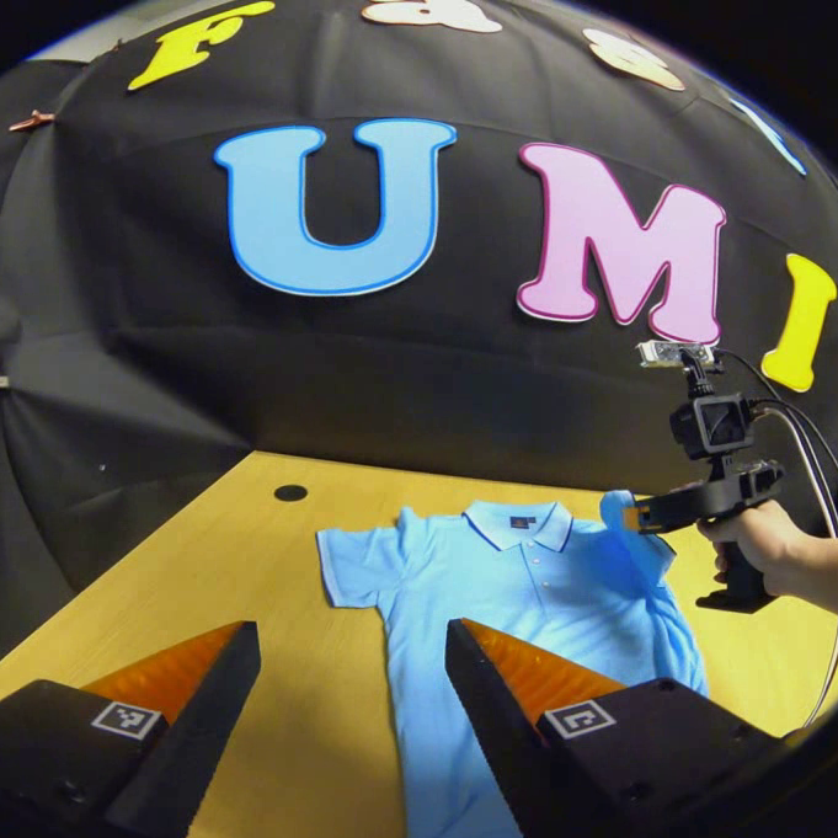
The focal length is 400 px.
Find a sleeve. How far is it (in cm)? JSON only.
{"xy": [362, 561], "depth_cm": 47.3}
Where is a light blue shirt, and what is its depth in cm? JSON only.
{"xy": [516, 567], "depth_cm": 45.8}
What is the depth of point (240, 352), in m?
0.59
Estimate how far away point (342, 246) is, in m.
0.46
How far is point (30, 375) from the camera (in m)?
0.50
